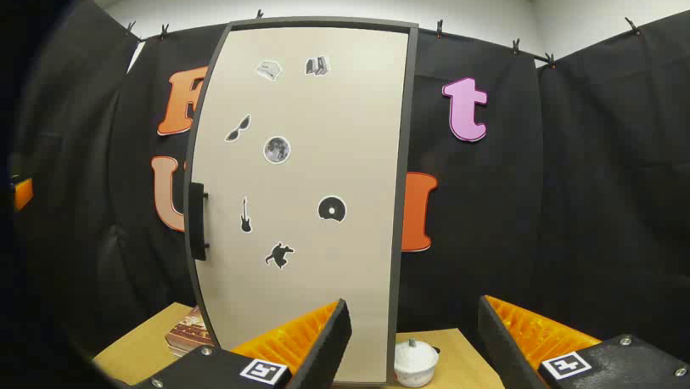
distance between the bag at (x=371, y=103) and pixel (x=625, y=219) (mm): no bag in view
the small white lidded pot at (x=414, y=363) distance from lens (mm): 551
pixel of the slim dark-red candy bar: not in the image
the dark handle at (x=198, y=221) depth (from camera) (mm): 440
